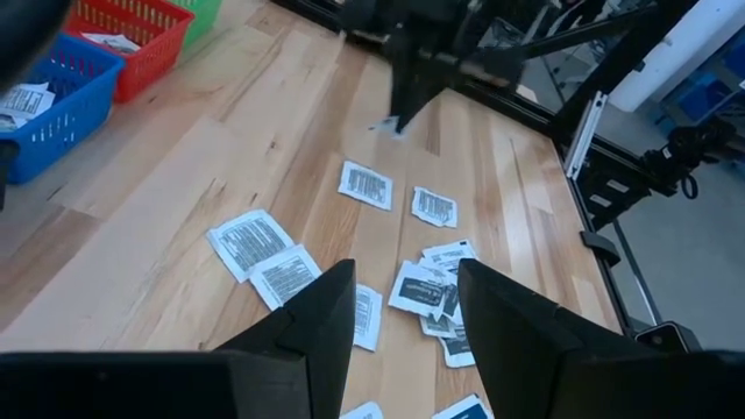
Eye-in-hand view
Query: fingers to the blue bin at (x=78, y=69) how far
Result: 33.0 centimetres
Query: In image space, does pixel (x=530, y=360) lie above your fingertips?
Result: no
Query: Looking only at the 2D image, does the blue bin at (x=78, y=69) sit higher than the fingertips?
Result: yes
